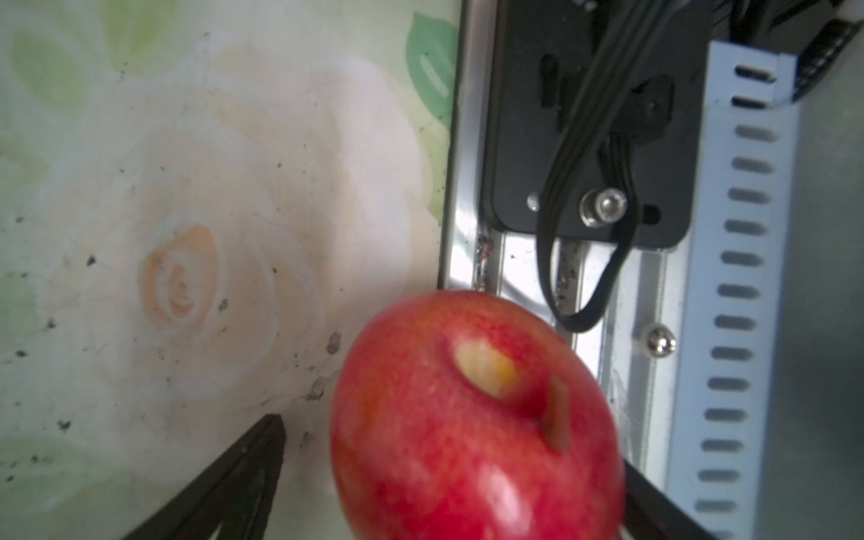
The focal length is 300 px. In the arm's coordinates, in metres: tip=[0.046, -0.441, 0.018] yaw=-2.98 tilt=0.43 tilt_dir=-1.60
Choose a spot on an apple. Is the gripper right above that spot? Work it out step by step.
Apple: at (475, 443)
Where the gripper would land: (420, 415)
Error right in the picture ≈ 0.007 m
Error up in the picture ≈ 0.021 m, after correcting for the viewing angle (in raw pixels, the point is below the landing spot)
Picture right, in the arm's axes = (cos(yaw), sin(yaw)) = (cos(-2.98), sin(-2.98)) = (-0.987, -0.161)
Picture up, in the arm's axes = (-sin(yaw), cos(yaw)) = (0.161, -0.987)
Move = error right × picture right + error up × picture up = 0.007 × (-0.987, -0.161) + 0.021 × (0.161, -0.987) = (-0.004, -0.022) m
New position = tip + move = (0.046, -0.441) + (-0.004, -0.022) = (0.042, -0.463) m
Length of the move = √((-0.004)² + (-0.022)²) = 0.022 m
Lined up (within 0.02 m)? 0.022 ≥ 0.02, so no
